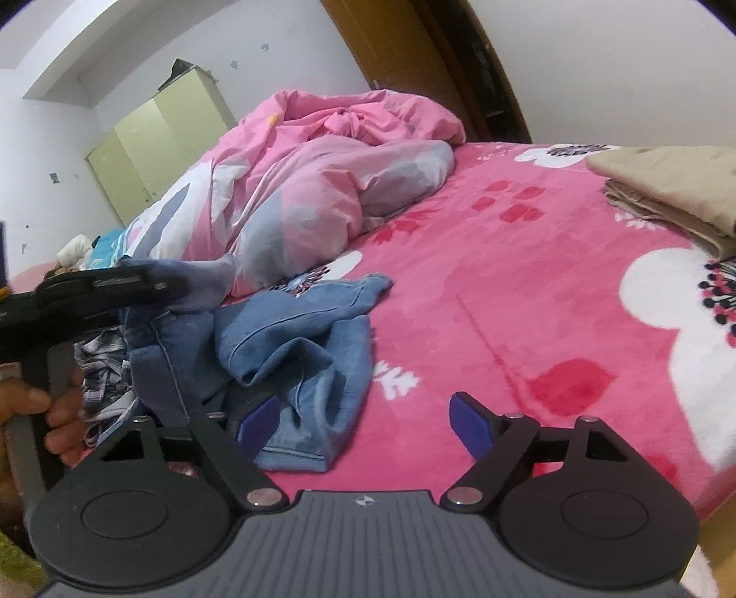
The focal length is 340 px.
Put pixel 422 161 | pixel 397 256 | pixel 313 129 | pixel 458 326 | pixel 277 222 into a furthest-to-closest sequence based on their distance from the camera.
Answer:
pixel 313 129 → pixel 422 161 → pixel 277 222 → pixel 397 256 → pixel 458 326

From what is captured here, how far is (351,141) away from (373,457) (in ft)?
2.612

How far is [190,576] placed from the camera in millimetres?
32

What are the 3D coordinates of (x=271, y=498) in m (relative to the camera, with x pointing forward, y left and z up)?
(0.055, 0.017, -0.033)

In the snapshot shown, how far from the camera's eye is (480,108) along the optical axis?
2.339m

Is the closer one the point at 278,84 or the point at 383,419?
the point at 383,419

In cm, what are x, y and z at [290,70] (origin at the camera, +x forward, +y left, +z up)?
(203.9, 55.7, 182.6)

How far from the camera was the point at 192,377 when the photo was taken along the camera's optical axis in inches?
9.37

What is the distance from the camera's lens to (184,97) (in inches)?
66.23

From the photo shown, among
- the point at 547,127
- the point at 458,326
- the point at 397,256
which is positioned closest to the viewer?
the point at 458,326

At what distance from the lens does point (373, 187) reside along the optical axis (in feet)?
1.914

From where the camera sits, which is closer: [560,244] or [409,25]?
[560,244]

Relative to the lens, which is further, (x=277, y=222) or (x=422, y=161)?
(x=422, y=161)

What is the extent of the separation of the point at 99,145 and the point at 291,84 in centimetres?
150.2

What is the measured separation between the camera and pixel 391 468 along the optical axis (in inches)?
7.22

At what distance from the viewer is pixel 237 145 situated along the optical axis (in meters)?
0.693

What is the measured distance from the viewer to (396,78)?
190.4 centimetres

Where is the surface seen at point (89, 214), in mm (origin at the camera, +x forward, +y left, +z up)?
(1659, 1823, 672)

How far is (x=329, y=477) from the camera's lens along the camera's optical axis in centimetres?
19.8

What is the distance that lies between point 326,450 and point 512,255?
0.852 feet

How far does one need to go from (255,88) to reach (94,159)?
4.345 feet

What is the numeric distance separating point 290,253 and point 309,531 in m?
0.548

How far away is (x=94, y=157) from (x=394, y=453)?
2777 mm
